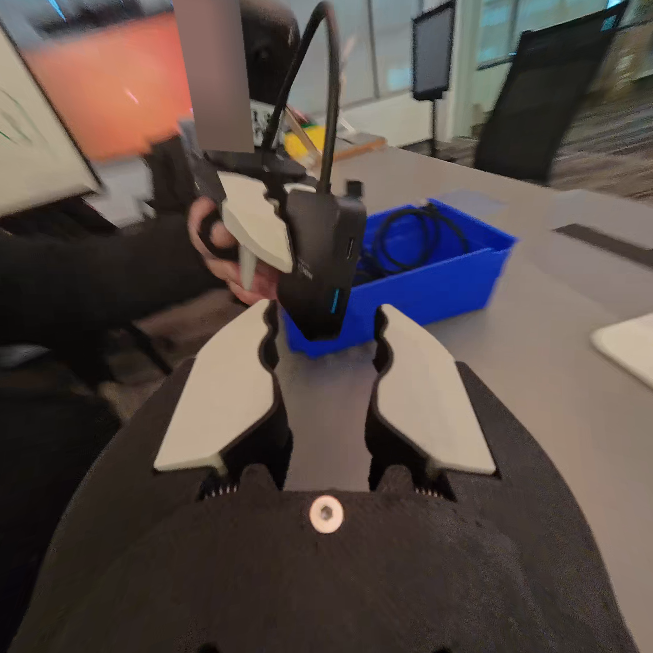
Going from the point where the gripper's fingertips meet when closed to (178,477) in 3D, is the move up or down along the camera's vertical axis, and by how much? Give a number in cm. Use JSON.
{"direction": "down", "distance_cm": 4.2}

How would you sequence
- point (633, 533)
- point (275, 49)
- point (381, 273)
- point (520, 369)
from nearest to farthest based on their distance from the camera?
point (275, 49)
point (633, 533)
point (520, 369)
point (381, 273)

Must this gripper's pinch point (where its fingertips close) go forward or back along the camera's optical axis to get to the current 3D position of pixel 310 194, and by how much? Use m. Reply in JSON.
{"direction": "back", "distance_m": 0.026}

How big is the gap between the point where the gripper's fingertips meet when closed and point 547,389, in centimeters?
27.7

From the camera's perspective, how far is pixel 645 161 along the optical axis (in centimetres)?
230.3

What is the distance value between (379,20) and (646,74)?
13.230 ft

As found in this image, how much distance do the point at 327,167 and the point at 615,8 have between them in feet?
4.19

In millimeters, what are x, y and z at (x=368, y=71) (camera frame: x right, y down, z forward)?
(623, -3776, 4063)

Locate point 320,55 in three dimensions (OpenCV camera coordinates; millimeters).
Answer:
(-82, -3712, 3759)

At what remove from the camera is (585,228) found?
495mm

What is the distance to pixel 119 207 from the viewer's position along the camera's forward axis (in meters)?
3.48

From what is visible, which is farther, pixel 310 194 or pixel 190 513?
pixel 310 194

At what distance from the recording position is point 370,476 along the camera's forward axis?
0.829 ft

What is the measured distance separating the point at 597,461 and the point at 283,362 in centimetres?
33.3

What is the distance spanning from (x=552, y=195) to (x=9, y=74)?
1.04m

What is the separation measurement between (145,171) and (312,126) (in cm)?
282.2

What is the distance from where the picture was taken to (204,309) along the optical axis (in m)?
1.94

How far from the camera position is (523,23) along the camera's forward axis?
12.906 feet

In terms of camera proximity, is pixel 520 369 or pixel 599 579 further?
pixel 520 369

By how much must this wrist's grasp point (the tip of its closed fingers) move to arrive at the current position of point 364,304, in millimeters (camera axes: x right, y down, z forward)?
(45, -16, 190)

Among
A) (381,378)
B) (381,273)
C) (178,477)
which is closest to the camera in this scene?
(178,477)

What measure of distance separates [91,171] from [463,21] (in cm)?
544.3

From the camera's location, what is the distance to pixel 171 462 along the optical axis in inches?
2.39

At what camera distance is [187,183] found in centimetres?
125.3

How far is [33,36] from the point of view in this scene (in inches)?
97.37

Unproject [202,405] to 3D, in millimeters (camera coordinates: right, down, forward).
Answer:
(-33, 21, 74)
